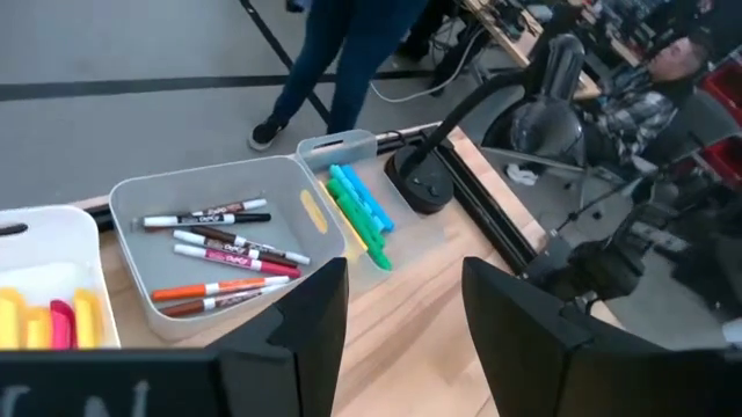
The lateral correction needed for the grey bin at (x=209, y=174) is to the left.
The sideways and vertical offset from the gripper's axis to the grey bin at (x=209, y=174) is 17.9 centimetres left and 3.8 centimetres down.
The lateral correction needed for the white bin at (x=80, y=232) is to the left.
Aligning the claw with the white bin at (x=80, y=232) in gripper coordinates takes 25.3 centimetres left and 6.5 centimetres down.
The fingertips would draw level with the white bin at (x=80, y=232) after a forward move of 18.5 centimetres.
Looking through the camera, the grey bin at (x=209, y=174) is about 38.1 centimetres away.
